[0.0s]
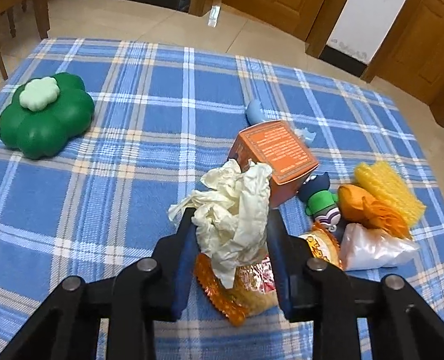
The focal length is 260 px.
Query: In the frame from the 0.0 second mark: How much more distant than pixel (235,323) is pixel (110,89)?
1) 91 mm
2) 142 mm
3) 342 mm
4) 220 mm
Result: 1
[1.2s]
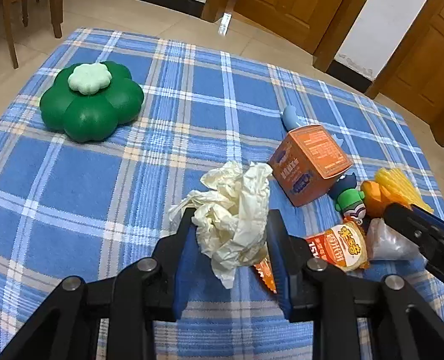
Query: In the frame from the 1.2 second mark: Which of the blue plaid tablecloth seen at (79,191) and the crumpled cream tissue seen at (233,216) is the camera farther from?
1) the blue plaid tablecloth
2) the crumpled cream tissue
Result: 1
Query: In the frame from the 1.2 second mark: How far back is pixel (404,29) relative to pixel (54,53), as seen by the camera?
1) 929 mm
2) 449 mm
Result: 1
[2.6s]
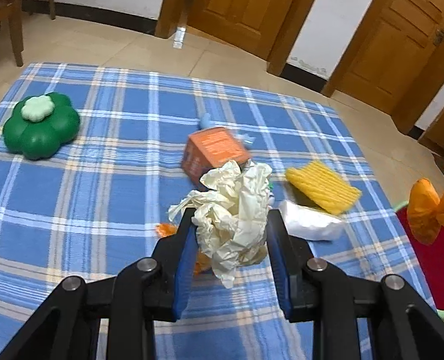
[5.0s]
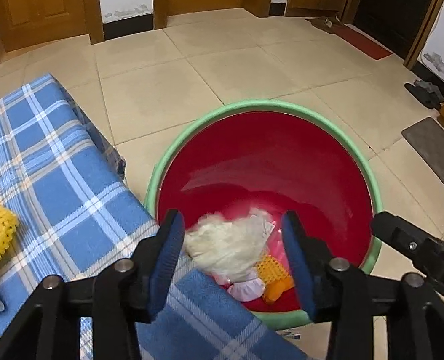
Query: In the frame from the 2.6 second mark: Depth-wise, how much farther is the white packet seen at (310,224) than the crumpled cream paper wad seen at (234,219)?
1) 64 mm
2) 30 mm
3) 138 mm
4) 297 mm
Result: 3
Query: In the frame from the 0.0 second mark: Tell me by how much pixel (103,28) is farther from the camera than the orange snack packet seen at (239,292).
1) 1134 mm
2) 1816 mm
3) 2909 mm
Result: 1
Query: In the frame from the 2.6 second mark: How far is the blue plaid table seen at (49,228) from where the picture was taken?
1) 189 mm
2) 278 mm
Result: 1
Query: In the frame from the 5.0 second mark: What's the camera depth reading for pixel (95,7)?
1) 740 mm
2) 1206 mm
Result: 2
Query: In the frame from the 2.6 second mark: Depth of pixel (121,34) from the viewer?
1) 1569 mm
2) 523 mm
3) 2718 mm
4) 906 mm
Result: 1
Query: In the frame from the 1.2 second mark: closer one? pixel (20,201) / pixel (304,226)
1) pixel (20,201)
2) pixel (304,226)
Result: 1
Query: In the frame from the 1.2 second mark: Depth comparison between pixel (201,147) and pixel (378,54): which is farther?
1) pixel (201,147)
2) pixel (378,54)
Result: 2
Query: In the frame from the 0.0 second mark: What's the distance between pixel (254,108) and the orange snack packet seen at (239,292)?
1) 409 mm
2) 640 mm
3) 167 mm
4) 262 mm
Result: 3
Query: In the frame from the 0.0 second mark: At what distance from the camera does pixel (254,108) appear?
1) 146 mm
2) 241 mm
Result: 2
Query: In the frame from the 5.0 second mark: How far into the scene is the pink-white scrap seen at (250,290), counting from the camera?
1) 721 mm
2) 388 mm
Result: 2
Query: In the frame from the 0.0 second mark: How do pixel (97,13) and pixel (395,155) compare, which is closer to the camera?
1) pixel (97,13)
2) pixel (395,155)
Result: 2
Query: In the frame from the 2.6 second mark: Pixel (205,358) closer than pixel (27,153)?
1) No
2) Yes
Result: 2
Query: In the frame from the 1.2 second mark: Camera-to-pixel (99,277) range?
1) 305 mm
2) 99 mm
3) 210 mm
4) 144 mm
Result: 4
